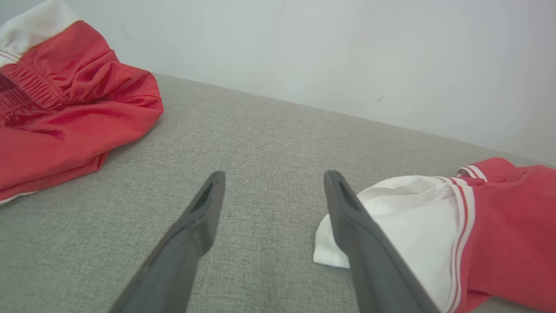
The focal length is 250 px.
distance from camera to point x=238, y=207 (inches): 8
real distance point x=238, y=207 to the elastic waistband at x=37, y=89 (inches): 7
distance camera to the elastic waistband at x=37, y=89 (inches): 7
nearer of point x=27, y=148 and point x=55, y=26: point x=27, y=148
